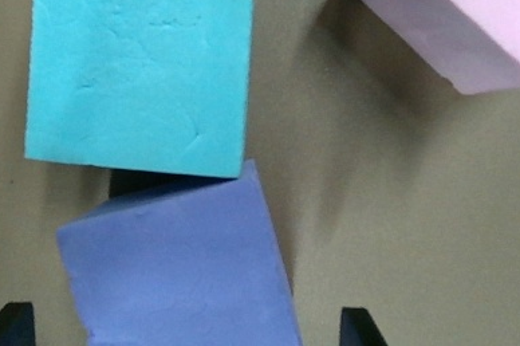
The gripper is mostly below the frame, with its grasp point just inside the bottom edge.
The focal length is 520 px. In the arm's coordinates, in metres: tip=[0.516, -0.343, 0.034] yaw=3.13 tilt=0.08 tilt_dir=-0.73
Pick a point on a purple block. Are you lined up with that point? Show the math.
Purple block: pixel (184, 299)
Where the gripper would land: (188, 333)
Error right in the picture ≈ 0.002 m
Error up in the picture ≈ 0.017 m
Picture right, in the arm's axes = (cos(yaw), sin(yaw)) = (cos(3.13), sin(3.13)) = (-1.000, 0.012)
Picture up, in the arm's axes = (-sin(yaw), cos(yaw)) = (-0.012, -1.000)
Move = error right × picture right + error up × picture up = 0.002 × (-1.000, 0.012) + 0.017 × (-0.012, -1.000) = (-0.002, -0.017) m
New position = tip + move = (0.516, -0.343) + (-0.002, -0.017) = (0.514, -0.360) m
Length of the move = √((-0.002)² + (-0.017)²) = 0.017 m
Lined up (within 0.02 m)? 0.017 < 0.02, so yes
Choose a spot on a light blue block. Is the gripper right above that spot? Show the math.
Light blue block: pixel (140, 65)
Where the gripper would land: (188, 333)
Error right in the picture ≈ -0.010 m
Error up in the picture ≈ 0.083 m
Picture right, in the arm's axes = (cos(yaw), sin(yaw)) = (cos(3.13), sin(3.13)) = (-1.000, 0.012)
Picture up, in the arm's axes = (-sin(yaw), cos(yaw)) = (-0.012, -1.000)
Move = error right × picture right + error up × picture up = -0.010 × (-1.000, 0.012) + 0.083 × (-0.012, -1.000) = (0.009, -0.083) m
New position = tip + move = (0.516, -0.343) + (0.009, -0.083) = (0.525, -0.426) m
Length of the move = √(0.009² + (-0.083)²) = 0.083 m
Lined up (within 0.02 m)? 0.083 ≥ 0.02, so no
